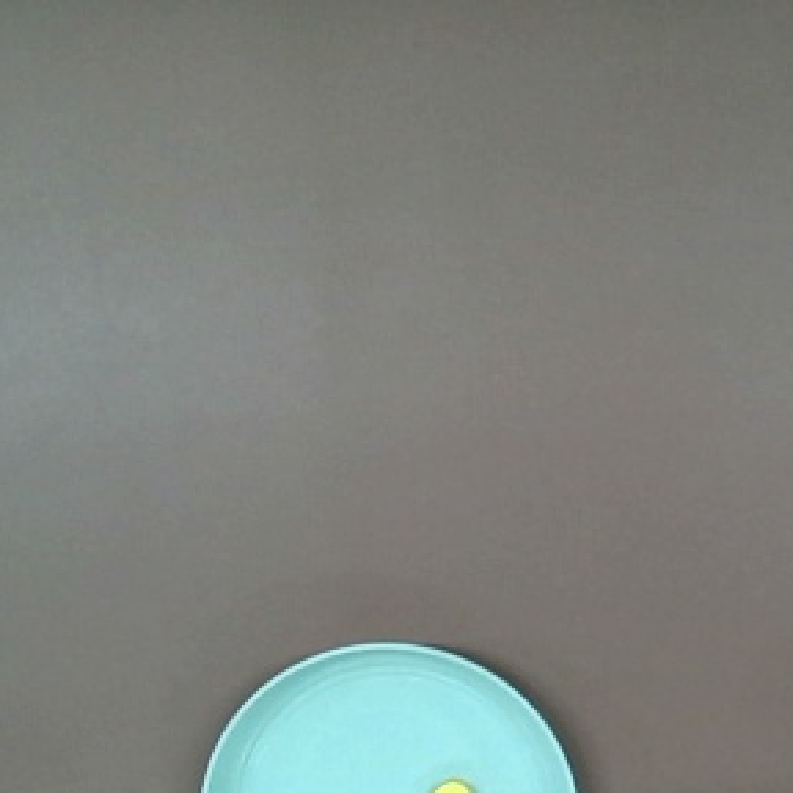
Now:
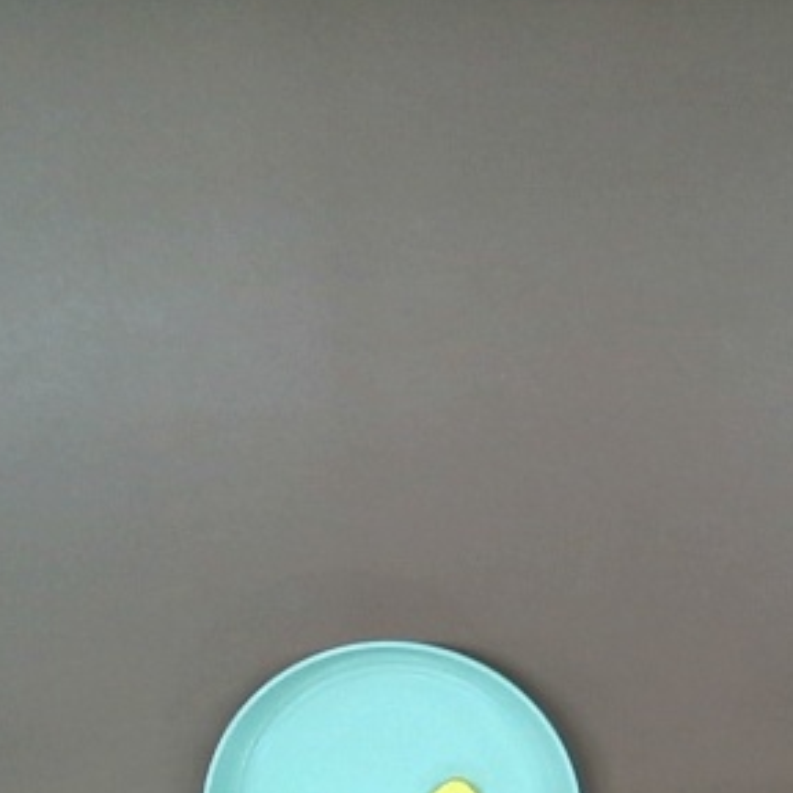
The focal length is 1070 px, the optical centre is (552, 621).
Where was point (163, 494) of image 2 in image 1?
[159, 497]
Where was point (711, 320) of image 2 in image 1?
[706, 320]
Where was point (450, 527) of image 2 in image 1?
[445, 528]
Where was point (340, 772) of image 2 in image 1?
[337, 774]
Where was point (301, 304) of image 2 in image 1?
[295, 306]
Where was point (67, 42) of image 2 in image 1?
[60, 46]
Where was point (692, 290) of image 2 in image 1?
[686, 290]
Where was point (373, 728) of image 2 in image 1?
[370, 730]
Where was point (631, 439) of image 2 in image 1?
[627, 439]
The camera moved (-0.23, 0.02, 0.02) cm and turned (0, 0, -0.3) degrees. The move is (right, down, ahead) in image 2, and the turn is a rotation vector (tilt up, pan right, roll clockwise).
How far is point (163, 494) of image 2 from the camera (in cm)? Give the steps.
Same point in image 1: (159, 497)
Lens distortion: small
With the camera's turn undone = (159, 497) rotated by (0, 0, 0.3) degrees = (160, 495)
Shift in x = 160 - 163 = -3 px, too small to triangulate
Depth by eye: about 55.6 cm
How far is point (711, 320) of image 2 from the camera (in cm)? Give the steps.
Same point in image 1: (706, 320)
Lens distortion: small
With the camera's turn undone = (706, 320) rotated by (0, 0, 0.3) degrees = (708, 321)
Shift in x = 708 - 711 = -3 px, too small to triangulate
Depth by eye: about 54.2 cm
